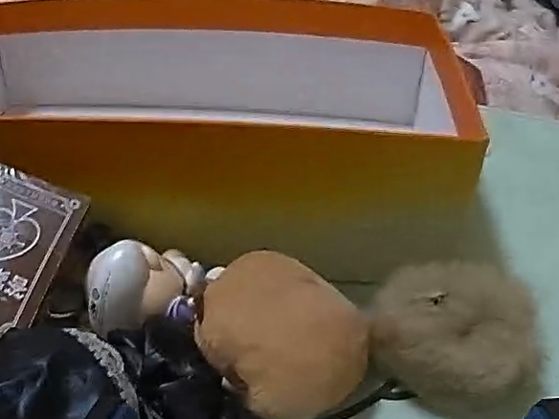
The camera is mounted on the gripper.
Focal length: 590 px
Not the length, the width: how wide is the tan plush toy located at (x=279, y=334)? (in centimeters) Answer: 5.1
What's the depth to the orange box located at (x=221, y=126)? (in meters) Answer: 0.177
